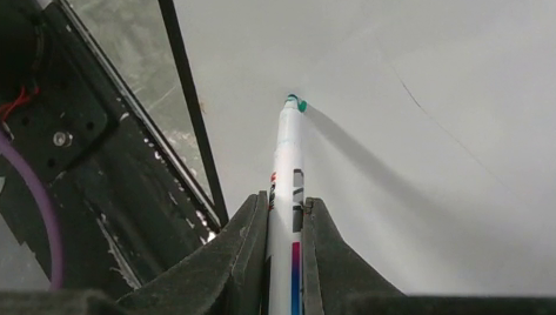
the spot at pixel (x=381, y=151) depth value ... 18.9 centimeters
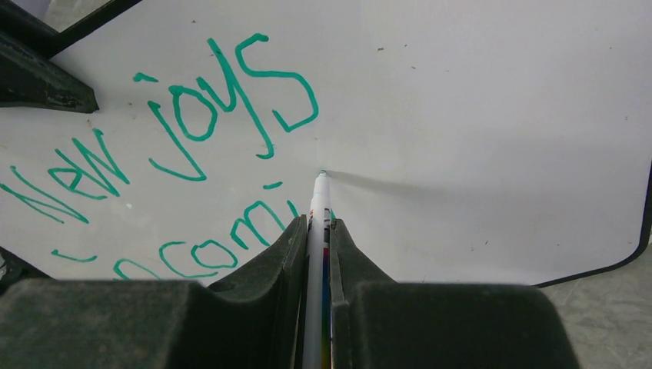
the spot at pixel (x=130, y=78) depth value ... 16.1 centimeters
